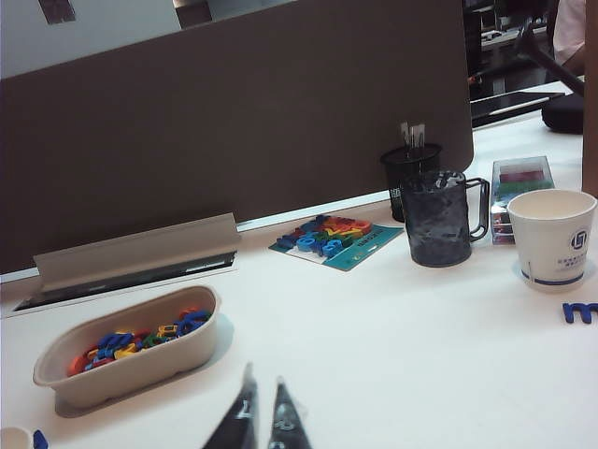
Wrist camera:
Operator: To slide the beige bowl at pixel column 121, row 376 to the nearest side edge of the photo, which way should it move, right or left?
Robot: left
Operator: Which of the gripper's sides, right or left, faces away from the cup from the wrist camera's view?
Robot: left
